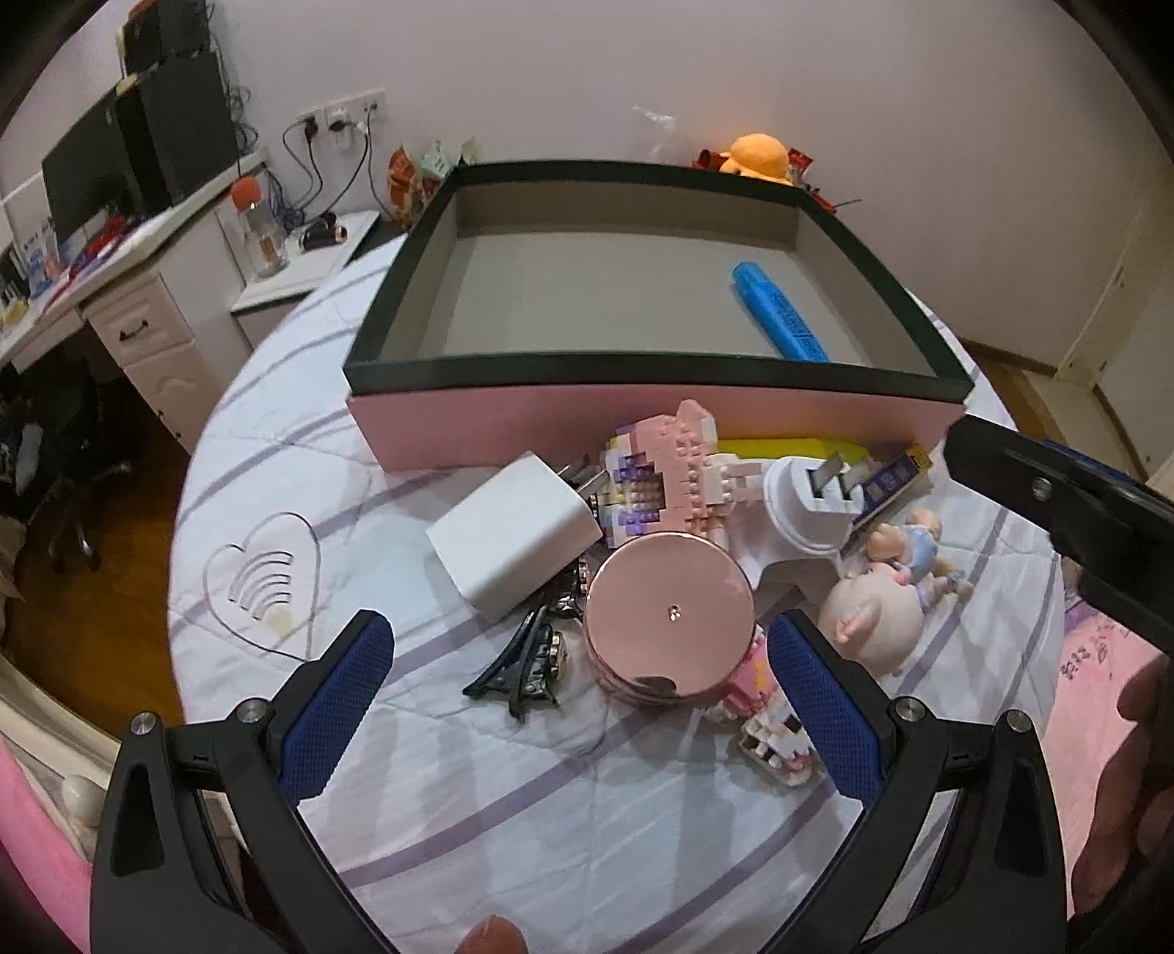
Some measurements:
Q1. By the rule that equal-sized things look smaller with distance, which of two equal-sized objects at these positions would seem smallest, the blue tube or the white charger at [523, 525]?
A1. the blue tube

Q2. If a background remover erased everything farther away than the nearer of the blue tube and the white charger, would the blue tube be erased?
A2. yes

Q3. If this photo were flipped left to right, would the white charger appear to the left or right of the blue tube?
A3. right

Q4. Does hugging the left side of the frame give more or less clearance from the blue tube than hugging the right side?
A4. more

